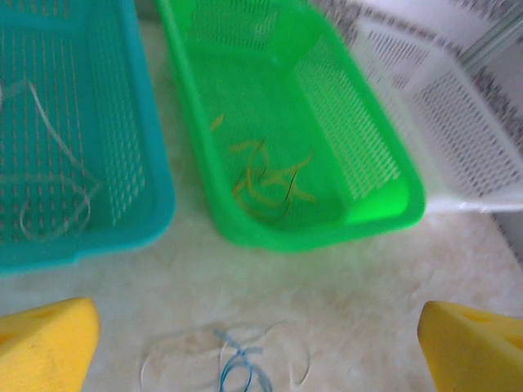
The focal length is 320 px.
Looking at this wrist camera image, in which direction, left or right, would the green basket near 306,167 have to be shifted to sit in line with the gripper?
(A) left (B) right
(A) left
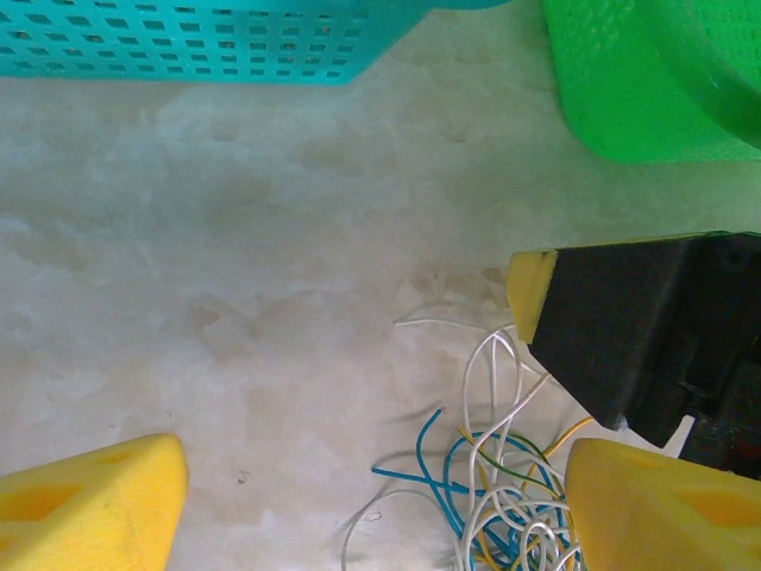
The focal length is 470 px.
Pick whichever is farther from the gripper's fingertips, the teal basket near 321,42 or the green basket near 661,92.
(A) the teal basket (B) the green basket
(B) the green basket
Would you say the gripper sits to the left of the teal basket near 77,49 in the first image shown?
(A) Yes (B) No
(B) No
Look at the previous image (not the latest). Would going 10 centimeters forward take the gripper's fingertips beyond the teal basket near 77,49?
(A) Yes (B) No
(B) No
